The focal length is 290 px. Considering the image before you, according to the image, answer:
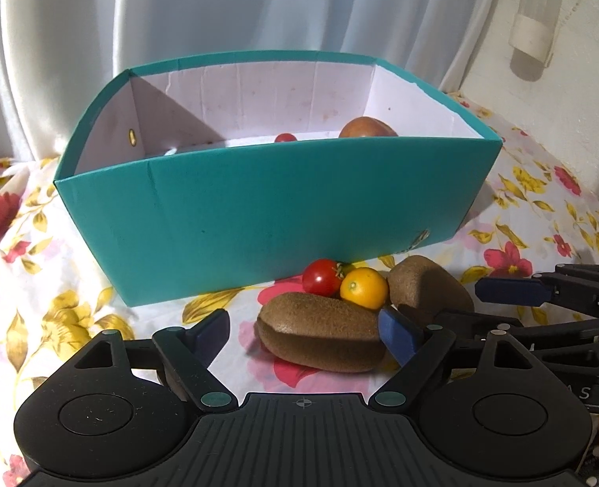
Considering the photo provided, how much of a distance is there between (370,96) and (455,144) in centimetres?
21.5

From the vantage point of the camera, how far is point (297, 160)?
13.4 cm

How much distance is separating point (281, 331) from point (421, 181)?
0.404ft

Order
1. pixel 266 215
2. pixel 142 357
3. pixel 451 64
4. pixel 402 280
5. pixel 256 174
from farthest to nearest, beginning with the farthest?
pixel 451 64
pixel 402 280
pixel 266 215
pixel 256 174
pixel 142 357

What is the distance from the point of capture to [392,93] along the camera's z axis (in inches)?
11.58

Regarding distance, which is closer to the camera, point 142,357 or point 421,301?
point 142,357

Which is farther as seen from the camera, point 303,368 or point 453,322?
point 303,368

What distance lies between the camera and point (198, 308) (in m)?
0.186

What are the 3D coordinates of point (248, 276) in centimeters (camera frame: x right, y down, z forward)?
(-3.4, 2.2, 19.3)

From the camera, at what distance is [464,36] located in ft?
1.531

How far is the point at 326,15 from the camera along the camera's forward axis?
346mm

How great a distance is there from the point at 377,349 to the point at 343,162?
0.101 meters

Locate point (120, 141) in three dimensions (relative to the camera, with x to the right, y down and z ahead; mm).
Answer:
(-163, -93, 221)

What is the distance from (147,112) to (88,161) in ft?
0.491

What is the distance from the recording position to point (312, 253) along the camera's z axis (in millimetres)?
194

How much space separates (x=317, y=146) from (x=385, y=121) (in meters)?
0.235

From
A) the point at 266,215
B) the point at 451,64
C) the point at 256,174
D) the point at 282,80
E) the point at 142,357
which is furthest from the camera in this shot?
the point at 451,64

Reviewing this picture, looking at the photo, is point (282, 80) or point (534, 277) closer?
point (534, 277)

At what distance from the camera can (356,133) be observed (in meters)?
0.271

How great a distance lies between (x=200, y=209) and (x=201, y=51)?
1.022 ft

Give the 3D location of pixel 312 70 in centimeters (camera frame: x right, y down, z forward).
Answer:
(1.5, -19.4, 29.3)

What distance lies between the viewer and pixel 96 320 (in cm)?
16.7

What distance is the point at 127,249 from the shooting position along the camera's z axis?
142 millimetres
